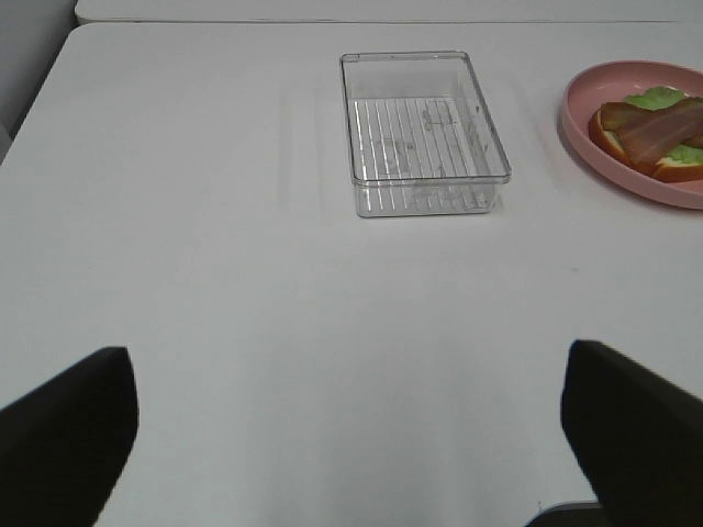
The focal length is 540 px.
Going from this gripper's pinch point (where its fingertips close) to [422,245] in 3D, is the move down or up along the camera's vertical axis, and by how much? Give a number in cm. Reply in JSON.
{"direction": "up", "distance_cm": 2.7}

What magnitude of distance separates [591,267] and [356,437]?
24.3cm

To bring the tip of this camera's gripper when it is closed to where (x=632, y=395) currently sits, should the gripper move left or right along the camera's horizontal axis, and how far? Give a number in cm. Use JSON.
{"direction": "right", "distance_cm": 5.0}

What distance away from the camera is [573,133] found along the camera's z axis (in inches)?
21.00

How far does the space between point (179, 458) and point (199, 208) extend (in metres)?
0.217

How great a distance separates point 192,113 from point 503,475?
0.441 m

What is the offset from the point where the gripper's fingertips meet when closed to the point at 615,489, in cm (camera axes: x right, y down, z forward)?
(5.0, 1.5, -1.8)

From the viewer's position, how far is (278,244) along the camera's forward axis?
45.8 centimetres

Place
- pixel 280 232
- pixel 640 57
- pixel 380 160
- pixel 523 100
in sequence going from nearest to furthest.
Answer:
pixel 280 232 → pixel 380 160 → pixel 523 100 → pixel 640 57

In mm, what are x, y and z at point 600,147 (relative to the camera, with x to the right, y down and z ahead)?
(244, -89, 531)

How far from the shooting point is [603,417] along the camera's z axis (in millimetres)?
106

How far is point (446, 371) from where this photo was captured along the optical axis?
0.386 metres

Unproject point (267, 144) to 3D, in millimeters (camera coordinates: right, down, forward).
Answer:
(-82, -95, 539)

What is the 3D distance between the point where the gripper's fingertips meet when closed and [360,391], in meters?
0.264

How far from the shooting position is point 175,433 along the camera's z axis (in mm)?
353

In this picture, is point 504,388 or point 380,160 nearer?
point 504,388

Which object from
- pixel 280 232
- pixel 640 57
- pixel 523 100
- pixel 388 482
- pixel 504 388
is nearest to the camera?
pixel 388 482

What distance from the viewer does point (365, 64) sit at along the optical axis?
0.562 metres

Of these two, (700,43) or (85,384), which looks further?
(700,43)

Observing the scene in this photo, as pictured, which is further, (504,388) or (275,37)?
(275,37)

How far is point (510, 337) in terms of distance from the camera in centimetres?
40.6

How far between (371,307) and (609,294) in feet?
0.624

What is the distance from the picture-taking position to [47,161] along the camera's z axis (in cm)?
51.2

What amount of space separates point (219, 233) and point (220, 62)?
260 mm

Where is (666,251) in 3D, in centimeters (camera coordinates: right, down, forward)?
(26.9, 1.1, 46.5)

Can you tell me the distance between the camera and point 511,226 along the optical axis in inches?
18.87

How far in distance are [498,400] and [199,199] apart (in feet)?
0.987
